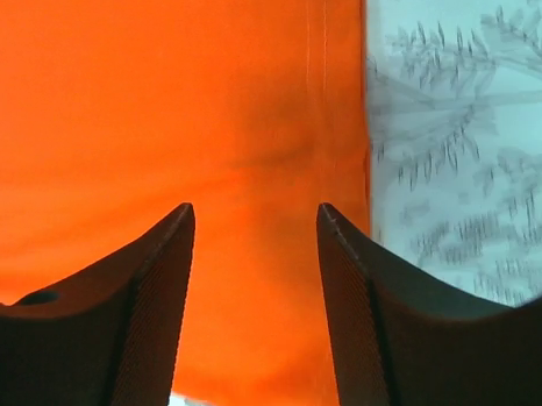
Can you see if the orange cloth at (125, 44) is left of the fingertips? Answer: Yes
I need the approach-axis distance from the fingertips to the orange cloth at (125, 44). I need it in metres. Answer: About 0.073 metres
